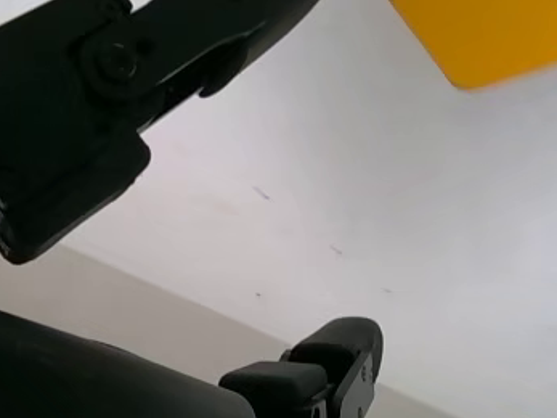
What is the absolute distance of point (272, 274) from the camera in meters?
0.523

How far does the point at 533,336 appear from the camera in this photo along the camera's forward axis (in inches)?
17.56

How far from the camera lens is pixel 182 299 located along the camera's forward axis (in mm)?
663

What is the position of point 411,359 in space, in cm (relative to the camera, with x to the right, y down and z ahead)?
(11.4, 13.1, 55.8)

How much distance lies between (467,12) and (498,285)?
0.824 ft

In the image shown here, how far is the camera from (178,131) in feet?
1.305

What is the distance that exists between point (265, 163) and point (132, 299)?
336 millimetres

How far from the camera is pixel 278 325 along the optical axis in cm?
61.7

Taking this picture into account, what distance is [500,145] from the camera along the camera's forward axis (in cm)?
30.8

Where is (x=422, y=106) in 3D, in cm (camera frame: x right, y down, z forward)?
(6.6, -4.7, 30.6)

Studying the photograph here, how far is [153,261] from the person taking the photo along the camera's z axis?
605 millimetres

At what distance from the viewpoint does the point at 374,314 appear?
0.511m

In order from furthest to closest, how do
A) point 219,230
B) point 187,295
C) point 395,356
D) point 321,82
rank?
1. point 187,295
2. point 395,356
3. point 219,230
4. point 321,82

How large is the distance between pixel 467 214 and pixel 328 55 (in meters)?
0.126

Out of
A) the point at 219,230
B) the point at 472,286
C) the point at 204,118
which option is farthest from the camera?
the point at 219,230

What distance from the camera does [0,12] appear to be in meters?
0.365

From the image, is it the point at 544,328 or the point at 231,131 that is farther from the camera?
the point at 544,328

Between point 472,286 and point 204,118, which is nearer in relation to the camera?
point 204,118

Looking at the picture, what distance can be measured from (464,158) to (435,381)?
1.044 feet

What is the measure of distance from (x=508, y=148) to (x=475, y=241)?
0.085 meters

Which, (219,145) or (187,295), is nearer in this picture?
(219,145)

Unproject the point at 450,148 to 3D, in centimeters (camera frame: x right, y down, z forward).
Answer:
(8.3, -2.9, 32.3)

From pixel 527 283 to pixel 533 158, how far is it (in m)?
0.116
